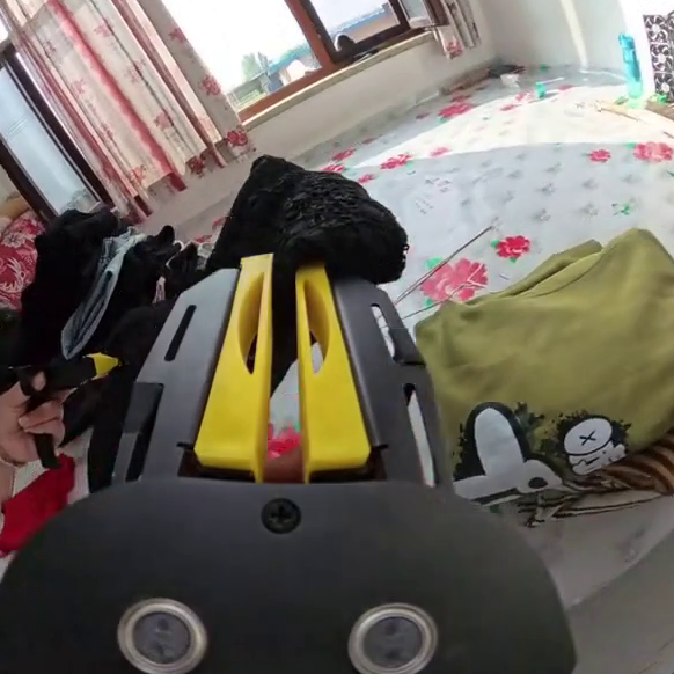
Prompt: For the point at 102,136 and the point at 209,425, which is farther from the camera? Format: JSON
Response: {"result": "point at 102,136"}

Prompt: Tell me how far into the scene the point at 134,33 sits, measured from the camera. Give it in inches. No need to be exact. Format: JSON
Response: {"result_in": 32}

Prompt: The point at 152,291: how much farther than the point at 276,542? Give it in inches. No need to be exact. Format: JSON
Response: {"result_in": 23}

